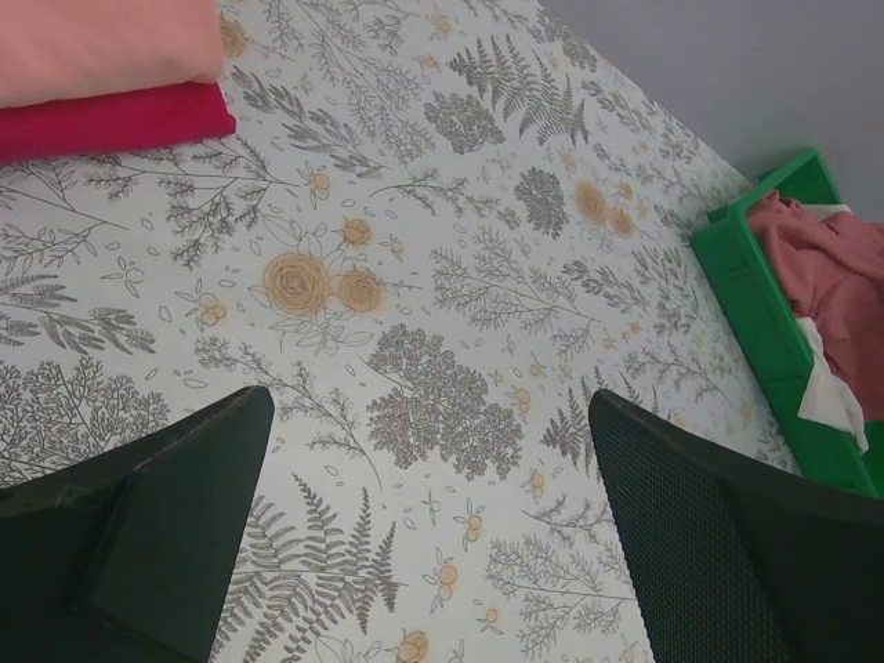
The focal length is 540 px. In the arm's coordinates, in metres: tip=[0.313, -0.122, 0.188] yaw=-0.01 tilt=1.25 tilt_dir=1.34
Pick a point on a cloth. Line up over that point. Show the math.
Cloth: pixel (188, 111)
Spot straight below the gripper: (251, 450)
Error right in the picture ≈ -0.059 m
Error up in the picture ≈ 0.171 m
Picture right, in the arm's axes = (cos(yaw), sin(yaw)) = (cos(-0.01), sin(-0.01)) = (1.000, -0.010)
Picture up, in the arm's axes = (-sin(yaw), cos(yaw)) = (0.010, 1.000)
Move = error right * picture right + error up * picture up = -0.059 * (1.000, -0.010) + 0.171 * (0.010, 1.000) = (-0.057, 0.172) m
Target = tip + move = (0.313, -0.122) + (-0.057, 0.172) = (0.256, 0.050) m
Length of the move = sqrt((-0.057)^2 + 0.172^2) = 0.181 m
Lined up already (within 0.02 m)? 0.181 >= 0.02, so no
